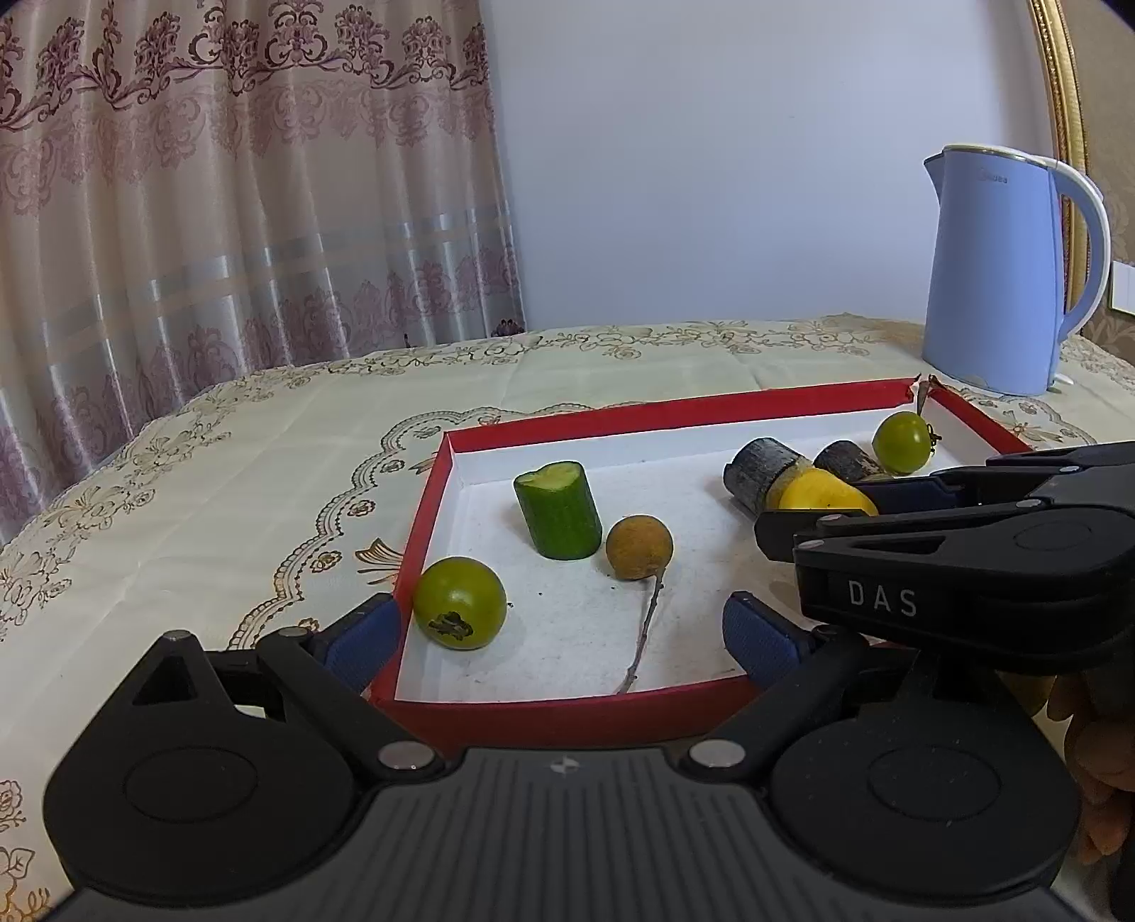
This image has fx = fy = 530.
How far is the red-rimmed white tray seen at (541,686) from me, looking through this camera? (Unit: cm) ~17.5 centimetres
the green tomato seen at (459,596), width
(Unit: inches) ~1.3 inches
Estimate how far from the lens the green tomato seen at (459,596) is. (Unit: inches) ~7.1 inches
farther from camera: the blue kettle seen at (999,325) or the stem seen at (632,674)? The blue kettle
